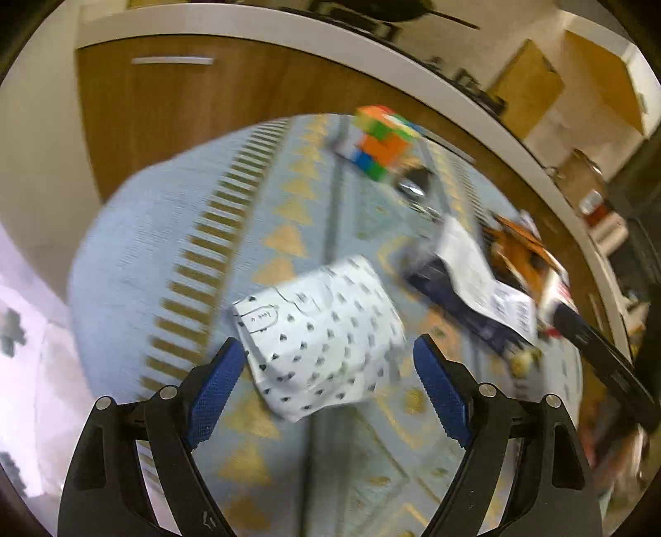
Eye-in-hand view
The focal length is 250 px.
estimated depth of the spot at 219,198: 6 inches
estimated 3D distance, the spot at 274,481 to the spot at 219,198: 7 inches
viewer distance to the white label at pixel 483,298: 7 inches
